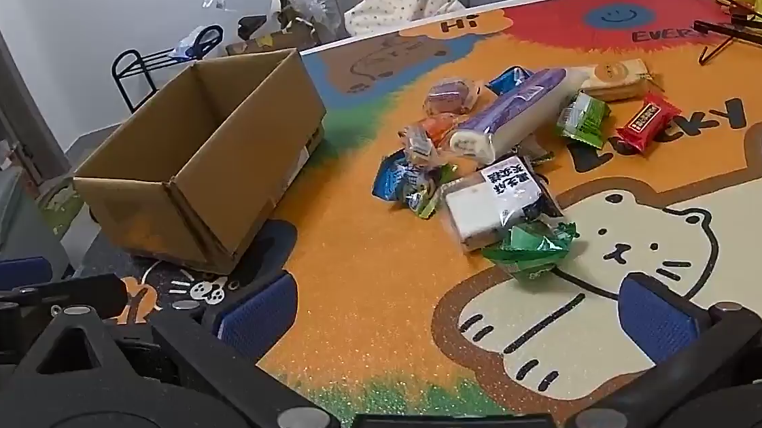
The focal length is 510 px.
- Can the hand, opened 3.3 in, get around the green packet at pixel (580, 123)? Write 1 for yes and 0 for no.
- 1
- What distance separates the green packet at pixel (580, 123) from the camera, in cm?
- 41.2 cm
